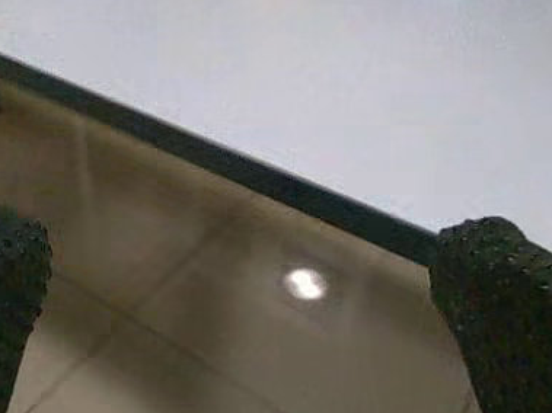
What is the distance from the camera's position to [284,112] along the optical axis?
26.3 centimetres

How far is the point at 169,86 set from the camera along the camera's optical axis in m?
0.272

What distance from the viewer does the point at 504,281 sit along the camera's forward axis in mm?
86

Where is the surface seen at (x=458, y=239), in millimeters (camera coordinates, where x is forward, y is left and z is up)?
(100, -29, -5)

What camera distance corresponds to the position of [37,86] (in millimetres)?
281

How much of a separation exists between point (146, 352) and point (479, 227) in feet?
3.089

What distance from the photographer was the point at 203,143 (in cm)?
24.2

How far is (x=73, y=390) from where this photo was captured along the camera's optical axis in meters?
0.905

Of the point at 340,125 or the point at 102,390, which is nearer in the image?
the point at 340,125

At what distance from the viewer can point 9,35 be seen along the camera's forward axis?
0.299 m

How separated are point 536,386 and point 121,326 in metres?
0.997

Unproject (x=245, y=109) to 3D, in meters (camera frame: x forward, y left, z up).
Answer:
(0.262, 0.014, 0.043)

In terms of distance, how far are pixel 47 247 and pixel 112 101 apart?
0.173 meters

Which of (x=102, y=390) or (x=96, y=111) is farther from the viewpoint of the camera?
(x=102, y=390)

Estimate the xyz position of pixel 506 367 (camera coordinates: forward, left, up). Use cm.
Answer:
(8.5, -3.1, -2.2)

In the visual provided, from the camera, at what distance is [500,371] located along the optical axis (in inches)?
3.43

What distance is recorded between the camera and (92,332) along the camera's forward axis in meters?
0.993

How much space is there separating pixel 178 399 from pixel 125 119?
0.742 m

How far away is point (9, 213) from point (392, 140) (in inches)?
7.39

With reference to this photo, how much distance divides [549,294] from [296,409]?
35.53 inches
